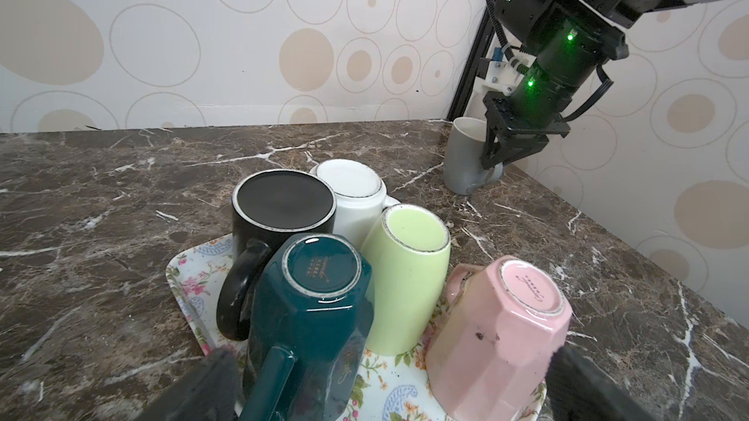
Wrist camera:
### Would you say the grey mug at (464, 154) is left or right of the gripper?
right

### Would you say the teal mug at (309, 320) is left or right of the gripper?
left

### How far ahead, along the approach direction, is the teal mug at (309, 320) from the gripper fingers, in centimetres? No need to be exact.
6

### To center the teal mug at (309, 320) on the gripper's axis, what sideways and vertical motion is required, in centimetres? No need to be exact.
left by 4, then down by 5

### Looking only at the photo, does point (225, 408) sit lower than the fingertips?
Yes

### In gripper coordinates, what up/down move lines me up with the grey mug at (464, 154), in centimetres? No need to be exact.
down by 9

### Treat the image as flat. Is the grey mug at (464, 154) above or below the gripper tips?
Above

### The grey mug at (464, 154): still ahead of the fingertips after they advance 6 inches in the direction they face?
Yes

